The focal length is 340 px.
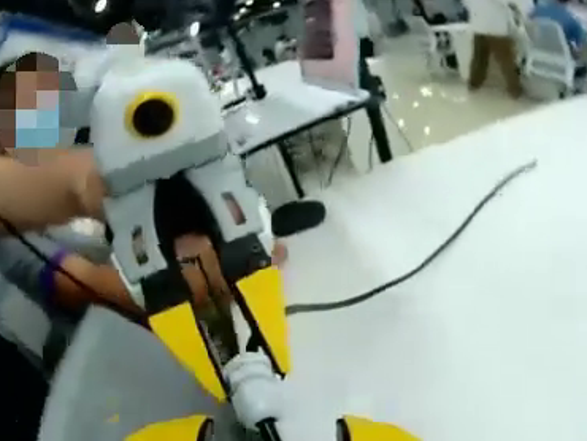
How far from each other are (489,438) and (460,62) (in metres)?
4.099

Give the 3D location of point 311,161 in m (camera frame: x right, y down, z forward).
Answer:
(0.144, -0.459, 2.558)

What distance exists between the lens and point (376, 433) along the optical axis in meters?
0.080

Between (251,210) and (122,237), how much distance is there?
0.070 metres

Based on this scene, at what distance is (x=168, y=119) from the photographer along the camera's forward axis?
14.7 centimetres

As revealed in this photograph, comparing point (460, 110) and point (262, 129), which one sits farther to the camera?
point (460, 110)

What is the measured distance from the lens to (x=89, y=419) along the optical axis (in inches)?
8.09

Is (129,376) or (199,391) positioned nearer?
(129,376)

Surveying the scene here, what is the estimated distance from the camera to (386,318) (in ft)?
1.144

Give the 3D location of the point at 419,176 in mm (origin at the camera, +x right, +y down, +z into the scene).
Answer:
(231, -83, 582)

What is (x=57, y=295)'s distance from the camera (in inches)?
17.75

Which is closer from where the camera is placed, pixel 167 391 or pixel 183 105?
pixel 183 105

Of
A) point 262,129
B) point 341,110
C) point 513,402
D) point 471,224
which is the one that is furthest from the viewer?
point 262,129

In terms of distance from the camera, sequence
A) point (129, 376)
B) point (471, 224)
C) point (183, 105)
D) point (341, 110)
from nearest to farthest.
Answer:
point (183, 105), point (129, 376), point (471, 224), point (341, 110)

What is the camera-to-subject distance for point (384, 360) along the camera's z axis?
30.3cm

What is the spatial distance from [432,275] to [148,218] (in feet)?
1.082

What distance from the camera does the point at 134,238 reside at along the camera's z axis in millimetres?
160

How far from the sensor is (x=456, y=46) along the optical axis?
322.5cm

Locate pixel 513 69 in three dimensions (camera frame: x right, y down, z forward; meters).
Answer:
(2.237, -1.584, 2.606)

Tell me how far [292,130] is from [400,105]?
3372 millimetres

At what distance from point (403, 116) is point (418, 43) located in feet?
5.231

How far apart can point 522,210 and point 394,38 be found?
18.087 feet

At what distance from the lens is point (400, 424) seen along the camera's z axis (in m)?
0.241
